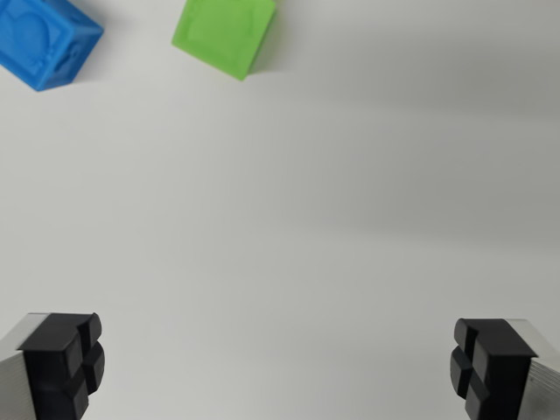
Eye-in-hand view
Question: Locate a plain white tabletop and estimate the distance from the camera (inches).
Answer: column 289, row 210, 16 in

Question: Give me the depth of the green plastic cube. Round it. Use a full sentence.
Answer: The photo places the green plastic cube at a depth of 12 in.

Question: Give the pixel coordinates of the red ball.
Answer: The camera can't see the red ball from here.

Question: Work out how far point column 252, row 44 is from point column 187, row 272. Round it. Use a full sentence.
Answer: A string stretched from point column 252, row 44 to point column 187, row 272 would measure 9 in.

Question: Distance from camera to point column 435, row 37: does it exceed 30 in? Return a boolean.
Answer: False

